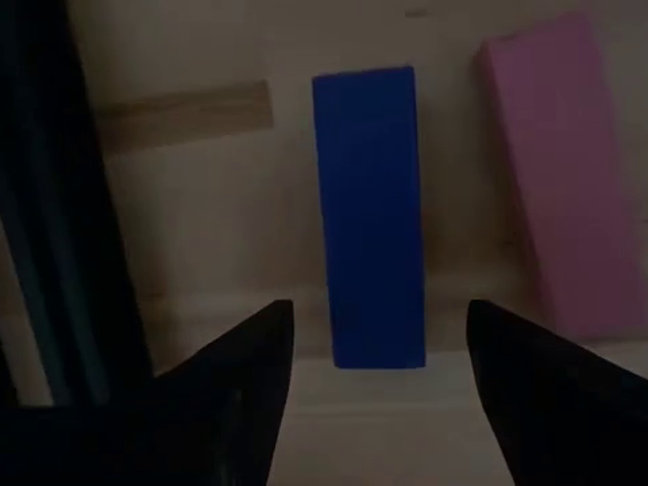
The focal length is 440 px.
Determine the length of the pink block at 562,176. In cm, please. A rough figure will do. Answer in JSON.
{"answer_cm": 8}
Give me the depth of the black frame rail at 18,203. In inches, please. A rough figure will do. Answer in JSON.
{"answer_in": 5}
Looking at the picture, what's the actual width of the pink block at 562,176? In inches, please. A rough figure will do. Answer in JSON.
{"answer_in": 1}
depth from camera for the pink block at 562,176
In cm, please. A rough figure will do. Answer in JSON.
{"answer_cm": 11}
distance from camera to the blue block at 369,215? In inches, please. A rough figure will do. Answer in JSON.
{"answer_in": 4}
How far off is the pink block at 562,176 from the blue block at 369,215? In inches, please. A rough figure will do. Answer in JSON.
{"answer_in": 2}
